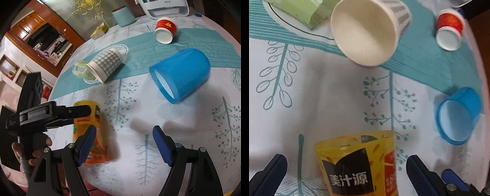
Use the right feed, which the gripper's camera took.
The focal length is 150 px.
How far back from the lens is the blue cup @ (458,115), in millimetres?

200 mm.

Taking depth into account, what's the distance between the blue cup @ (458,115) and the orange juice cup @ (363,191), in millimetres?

186 mm.

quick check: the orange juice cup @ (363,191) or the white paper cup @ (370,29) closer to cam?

The orange juice cup.

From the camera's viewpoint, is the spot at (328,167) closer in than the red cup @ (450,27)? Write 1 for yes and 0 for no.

1

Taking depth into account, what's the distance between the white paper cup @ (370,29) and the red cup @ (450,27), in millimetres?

207 mm.

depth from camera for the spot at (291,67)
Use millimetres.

130 mm.

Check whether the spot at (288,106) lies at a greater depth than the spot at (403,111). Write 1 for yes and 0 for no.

0

